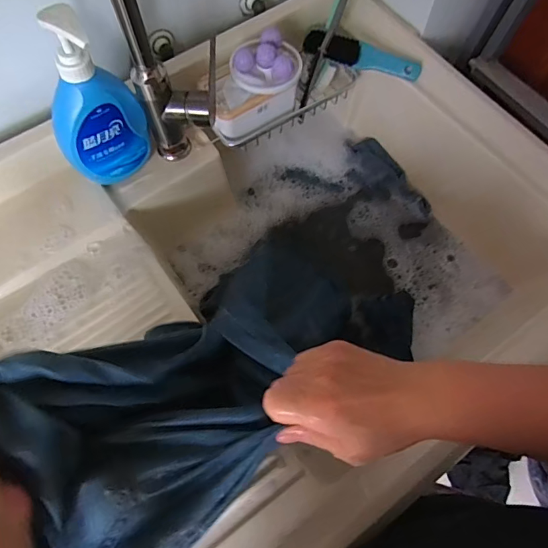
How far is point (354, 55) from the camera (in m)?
0.614
